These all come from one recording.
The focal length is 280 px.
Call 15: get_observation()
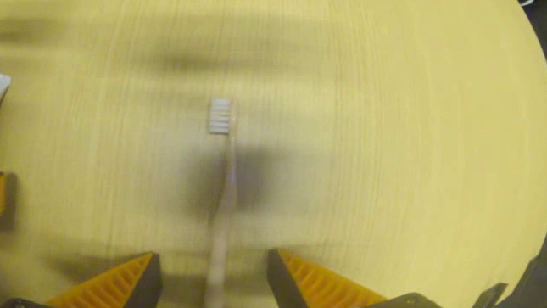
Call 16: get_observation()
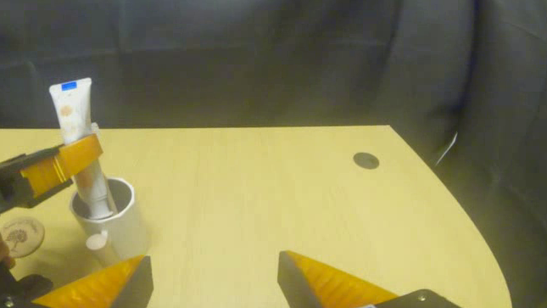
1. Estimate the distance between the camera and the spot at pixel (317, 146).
21 inches
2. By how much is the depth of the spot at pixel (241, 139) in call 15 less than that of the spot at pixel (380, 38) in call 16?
15 inches
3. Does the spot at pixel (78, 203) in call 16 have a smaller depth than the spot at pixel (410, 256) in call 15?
no
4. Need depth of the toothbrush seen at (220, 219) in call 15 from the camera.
5 inches
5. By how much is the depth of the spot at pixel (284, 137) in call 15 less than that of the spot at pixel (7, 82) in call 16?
13 inches
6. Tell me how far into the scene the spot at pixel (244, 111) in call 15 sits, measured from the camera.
6 inches
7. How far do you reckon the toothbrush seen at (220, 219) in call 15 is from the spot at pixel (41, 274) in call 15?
5 inches
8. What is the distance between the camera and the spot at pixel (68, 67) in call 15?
5 inches
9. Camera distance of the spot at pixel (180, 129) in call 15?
6 inches
